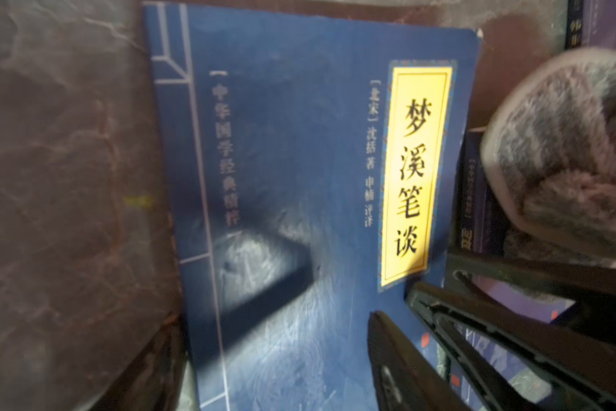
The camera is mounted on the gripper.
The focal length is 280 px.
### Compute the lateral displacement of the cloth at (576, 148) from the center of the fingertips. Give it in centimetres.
right 15.7 centimetres

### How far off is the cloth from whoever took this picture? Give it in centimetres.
approx. 14.4 centimetres

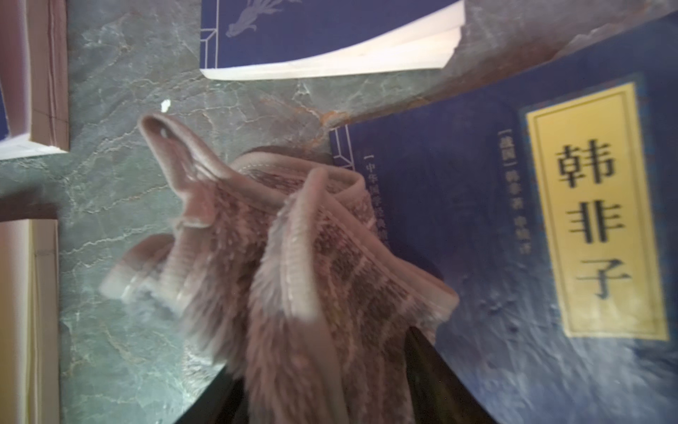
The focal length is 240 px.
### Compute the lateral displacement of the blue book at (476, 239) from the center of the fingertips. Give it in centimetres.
right 6.3 centimetres

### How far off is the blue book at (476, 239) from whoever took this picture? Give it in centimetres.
approx. 10.6 centimetres

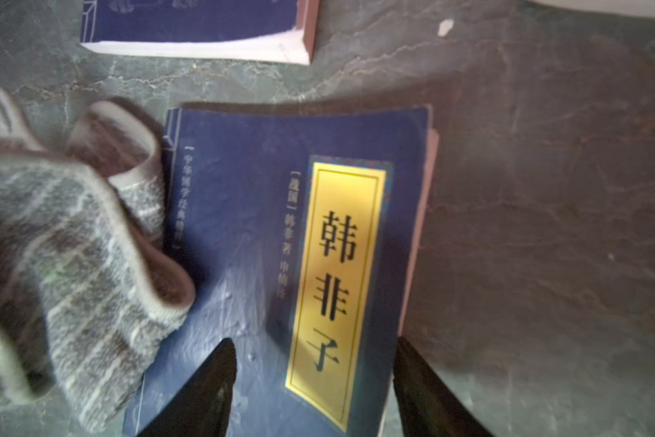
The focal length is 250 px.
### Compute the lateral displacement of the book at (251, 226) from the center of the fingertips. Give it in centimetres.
left 3.0 centimetres

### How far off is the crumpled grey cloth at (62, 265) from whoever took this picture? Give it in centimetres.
approx. 11.7 centimetres

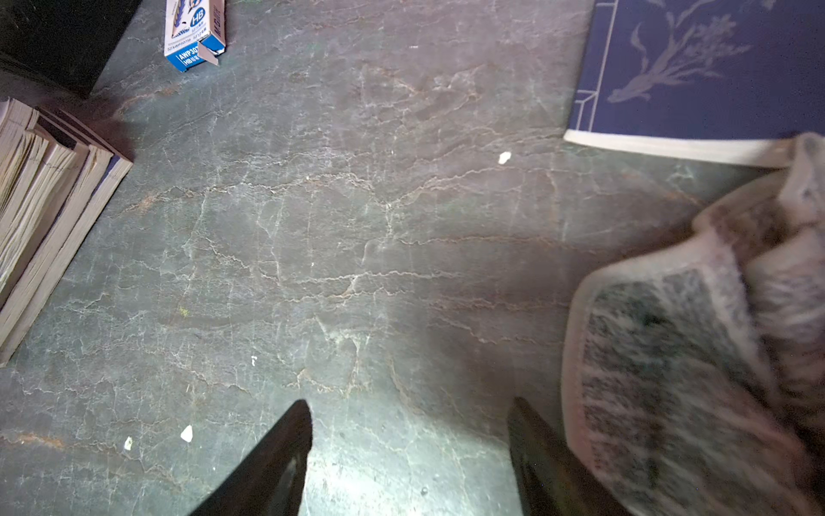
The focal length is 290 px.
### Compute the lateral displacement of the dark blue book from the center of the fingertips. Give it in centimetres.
right 12.9 centimetres

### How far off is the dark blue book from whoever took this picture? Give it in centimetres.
approx. 13.0 centimetres

